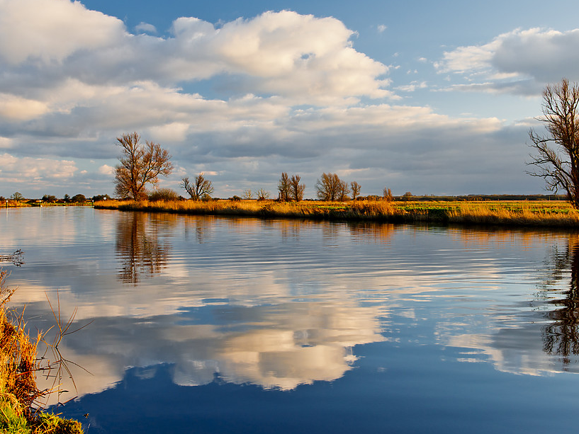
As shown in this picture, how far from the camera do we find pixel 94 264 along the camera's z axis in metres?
17.4

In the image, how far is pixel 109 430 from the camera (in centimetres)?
510

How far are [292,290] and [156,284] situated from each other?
12.3 ft

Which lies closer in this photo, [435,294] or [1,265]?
[435,294]

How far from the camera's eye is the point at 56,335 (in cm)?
860

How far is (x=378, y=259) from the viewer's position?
59.3 ft

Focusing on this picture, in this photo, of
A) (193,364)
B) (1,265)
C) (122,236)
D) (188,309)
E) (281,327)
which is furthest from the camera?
(122,236)

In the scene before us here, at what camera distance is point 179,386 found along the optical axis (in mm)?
6230

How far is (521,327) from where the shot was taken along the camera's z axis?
831 cm

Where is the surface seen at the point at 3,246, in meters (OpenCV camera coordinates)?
(-13.06, 1.31, 23.80)

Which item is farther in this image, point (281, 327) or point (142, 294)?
point (142, 294)

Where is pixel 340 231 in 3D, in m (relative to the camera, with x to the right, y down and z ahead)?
(3.25, 0.94, 31.96)

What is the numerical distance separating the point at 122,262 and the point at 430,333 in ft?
41.8

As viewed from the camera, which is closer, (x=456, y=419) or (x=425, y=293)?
(x=456, y=419)

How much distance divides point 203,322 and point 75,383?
9.78 ft

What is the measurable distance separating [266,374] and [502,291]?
7257mm

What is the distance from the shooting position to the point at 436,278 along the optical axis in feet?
44.4

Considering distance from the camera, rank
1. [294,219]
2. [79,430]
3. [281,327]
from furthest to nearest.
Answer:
[294,219]
[281,327]
[79,430]

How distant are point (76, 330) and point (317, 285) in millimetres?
5953

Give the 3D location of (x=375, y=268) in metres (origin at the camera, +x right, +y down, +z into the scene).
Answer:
(2.68, 1.61, 15.74)

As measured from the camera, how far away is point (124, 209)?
256 ft

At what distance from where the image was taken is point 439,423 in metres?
5.05

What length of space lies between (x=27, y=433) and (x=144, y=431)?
1.03m
